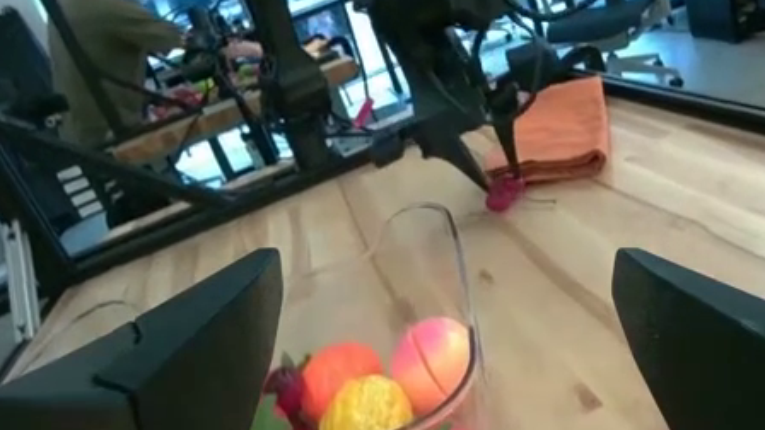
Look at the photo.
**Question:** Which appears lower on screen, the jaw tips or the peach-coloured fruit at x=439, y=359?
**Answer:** In the picture, the peach-coloured fruit at x=439, y=359 appears lower than the jaw tips.

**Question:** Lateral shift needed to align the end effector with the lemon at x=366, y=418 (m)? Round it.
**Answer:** Around 0.03 m left.

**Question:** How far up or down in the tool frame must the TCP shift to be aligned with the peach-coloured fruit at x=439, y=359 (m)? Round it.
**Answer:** Go 0.14 m down.

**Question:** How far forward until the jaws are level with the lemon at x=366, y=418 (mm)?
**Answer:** 114 mm in the pointing direction.

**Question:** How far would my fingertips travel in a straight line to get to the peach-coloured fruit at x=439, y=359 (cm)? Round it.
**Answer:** Approximately 20 cm.

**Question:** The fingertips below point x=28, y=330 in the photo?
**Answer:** No.

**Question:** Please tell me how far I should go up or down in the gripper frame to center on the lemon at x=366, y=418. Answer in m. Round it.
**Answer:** Go 0.15 m down.

